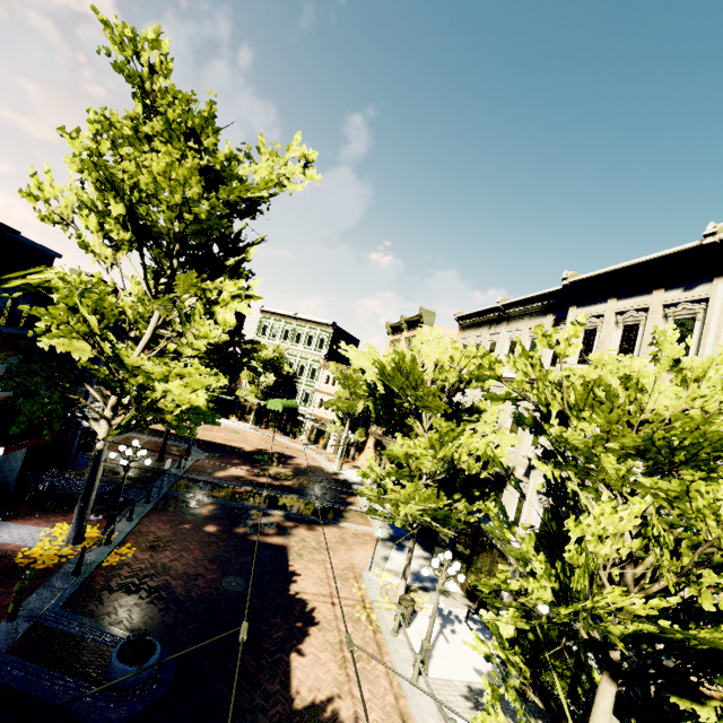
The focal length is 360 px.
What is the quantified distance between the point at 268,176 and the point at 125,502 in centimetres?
1583

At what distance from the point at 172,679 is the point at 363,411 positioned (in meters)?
29.3

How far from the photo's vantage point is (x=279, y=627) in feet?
38.2

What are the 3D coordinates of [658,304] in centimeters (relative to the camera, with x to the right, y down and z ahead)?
(899, -173, 1096)

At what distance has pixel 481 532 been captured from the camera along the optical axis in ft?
53.8

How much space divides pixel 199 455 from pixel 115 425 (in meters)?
14.3

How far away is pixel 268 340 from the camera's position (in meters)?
45.2

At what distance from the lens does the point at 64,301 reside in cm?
986

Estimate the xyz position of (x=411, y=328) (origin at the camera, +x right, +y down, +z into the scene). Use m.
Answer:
(4.65, -3.08, 33.41)

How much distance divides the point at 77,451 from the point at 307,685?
18074mm

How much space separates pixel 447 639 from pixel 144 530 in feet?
41.8

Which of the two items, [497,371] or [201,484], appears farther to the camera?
[201,484]

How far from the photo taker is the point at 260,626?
37.6ft

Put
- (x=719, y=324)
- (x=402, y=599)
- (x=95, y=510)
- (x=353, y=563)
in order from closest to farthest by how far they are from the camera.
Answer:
(x=719, y=324) < (x=402, y=599) < (x=95, y=510) < (x=353, y=563)

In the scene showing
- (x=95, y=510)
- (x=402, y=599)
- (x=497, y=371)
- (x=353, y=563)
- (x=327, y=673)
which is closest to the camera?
(x=497, y=371)

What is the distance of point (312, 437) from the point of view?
4169 centimetres

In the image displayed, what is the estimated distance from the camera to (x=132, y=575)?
12.2 metres

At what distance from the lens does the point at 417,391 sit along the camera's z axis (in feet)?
45.9

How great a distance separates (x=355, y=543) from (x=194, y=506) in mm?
8527

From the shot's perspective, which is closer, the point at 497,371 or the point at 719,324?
the point at 497,371

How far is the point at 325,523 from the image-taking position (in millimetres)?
20766

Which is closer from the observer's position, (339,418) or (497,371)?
(497,371)

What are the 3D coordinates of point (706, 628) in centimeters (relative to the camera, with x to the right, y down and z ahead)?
(597, 462, 626)
